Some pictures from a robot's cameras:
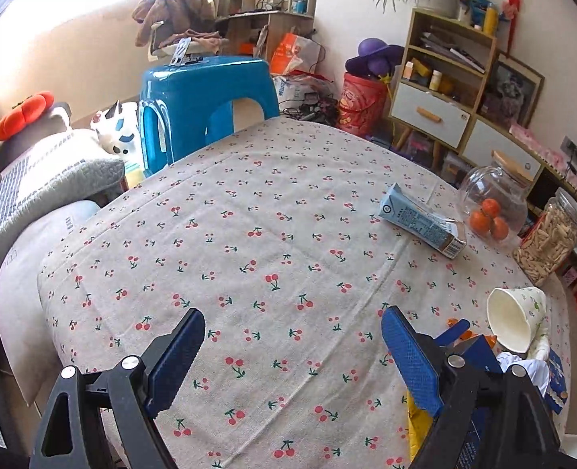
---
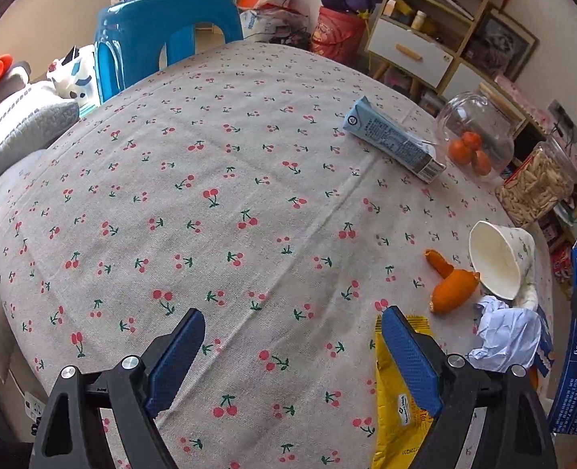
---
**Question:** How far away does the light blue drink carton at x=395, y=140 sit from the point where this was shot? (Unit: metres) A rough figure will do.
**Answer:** 0.23 m

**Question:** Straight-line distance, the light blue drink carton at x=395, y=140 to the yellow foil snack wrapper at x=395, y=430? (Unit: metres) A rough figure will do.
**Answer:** 0.26 m

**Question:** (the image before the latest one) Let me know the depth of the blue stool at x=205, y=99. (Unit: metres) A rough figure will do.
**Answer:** 0.44 m

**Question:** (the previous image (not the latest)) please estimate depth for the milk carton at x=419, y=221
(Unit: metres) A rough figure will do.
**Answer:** 0.27 m

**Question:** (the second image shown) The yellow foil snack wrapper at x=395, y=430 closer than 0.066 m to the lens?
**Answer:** Nope

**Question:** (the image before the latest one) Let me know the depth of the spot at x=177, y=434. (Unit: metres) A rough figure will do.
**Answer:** 0.12 m

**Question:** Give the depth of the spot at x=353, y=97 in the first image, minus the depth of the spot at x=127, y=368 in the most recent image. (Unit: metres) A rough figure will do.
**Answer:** 1.09 m

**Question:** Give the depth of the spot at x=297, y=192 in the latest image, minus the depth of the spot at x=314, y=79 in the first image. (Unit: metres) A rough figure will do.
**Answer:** -1.15 m

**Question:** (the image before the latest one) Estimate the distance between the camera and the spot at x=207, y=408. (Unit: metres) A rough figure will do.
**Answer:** 0.14 m

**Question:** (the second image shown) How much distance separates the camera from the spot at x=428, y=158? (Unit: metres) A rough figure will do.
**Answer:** 0.22 m

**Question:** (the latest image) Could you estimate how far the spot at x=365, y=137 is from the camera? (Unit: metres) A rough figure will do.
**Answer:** 0.24 m

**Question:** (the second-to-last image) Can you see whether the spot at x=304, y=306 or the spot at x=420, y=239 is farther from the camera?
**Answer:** The spot at x=420, y=239

